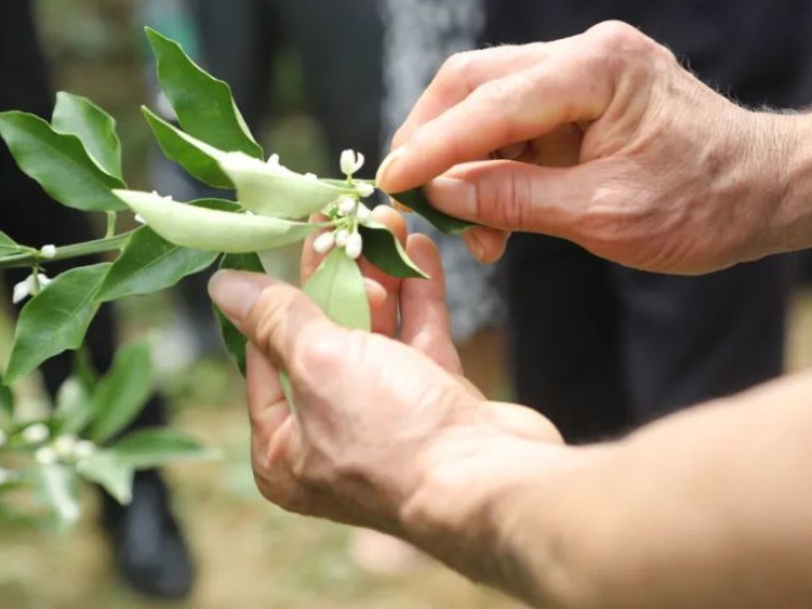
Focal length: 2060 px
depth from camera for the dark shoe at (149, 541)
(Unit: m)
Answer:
2.78 m.
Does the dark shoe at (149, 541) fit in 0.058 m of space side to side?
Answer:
no
